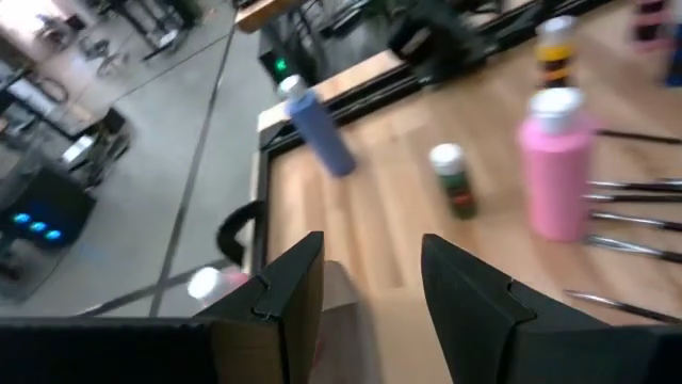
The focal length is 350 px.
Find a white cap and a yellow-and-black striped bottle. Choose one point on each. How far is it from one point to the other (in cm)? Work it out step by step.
White cap: pixel (555, 101), depth ≈ 24.3 cm
Yellow-and-black striped bottle: pixel (555, 30), depth ≈ 38.9 cm
Offset in the image plane ≈ 15.2 cm
Depth offset = 38.9 - 24.3 = 14.6 cm
Straight-line distance = √(offset in the image plane² + depth offset²) = √(15.2² + 14.6²) = 21.1 cm
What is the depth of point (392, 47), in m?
0.401
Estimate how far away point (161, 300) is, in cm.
188.1
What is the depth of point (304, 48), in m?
2.255
